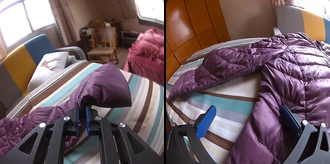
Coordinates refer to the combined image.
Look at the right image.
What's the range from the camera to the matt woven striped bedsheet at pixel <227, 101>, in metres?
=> About 0.147m.
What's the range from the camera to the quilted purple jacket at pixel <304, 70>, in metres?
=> About 0.130m.
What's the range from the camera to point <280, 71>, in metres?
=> About 0.139m.
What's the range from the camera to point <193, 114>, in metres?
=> About 0.135m.
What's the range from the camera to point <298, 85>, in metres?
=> About 0.105m.
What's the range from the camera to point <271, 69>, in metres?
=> About 0.140m.
